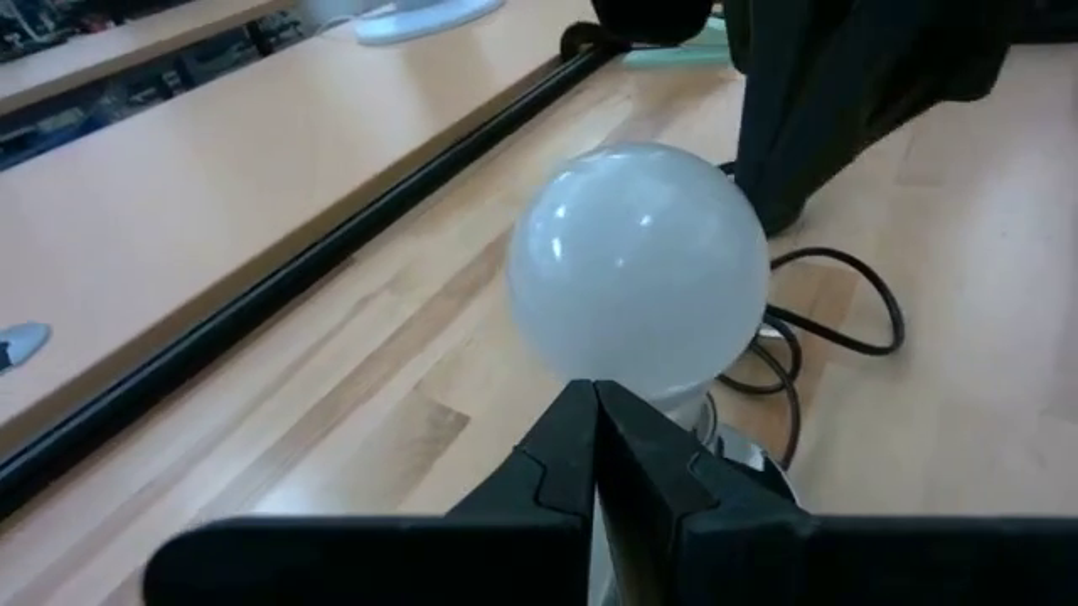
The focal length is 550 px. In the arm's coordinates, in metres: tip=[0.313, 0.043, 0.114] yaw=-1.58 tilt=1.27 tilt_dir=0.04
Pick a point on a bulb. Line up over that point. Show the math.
Bulb: at (640, 253)
Going straight down, the gripper lands: below the image
Error right in the image ≈ 0.013 m
Error up in the image ≈ 0.015 m
Image right, in the arm's axes = (cos(yaw), sin(yaw)) = (cos(-1.58), sin(-1.58)) = (-0.009, -1.000)
Image up, in the arm's axes = (-sin(yaw), cos(yaw)) = (1.000, -0.009)
Move = error right × image right + error up × image up = 0.013 × (-0.009, -1.000) + 0.015 × (1.000, -0.009) = (0.015, -0.013) m
New position = tip + move = (0.313, 0.043) + (0.015, -0.013) = (0.328, 0.030) m
Distance to move = √(0.015² + (-0.013)²) = 0.01985 m
Lined up already (within 0.02 m)? 0.01985 < 0.02, so yes
